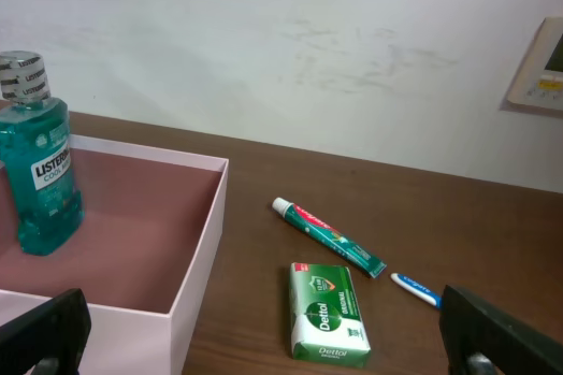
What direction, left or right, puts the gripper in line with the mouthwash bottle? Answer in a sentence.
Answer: Compared with the jaws, the mouthwash bottle is off to the left.
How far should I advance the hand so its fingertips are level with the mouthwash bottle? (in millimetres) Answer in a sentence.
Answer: The approach depth from the fingertips to the mouthwash bottle is about 186mm.
